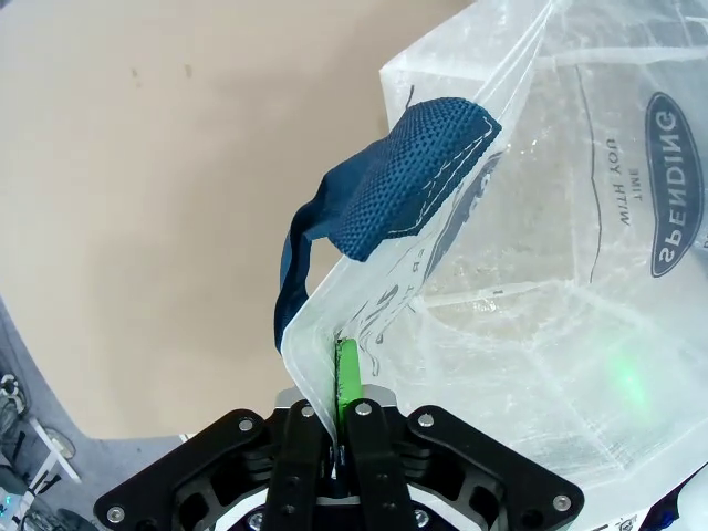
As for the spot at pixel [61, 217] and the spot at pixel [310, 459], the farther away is the spot at pixel [61, 217].
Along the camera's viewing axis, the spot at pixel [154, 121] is 32.6 cm out.
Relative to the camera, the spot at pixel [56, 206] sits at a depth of 34.4 cm.
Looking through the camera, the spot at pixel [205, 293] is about 39.2 cm away.
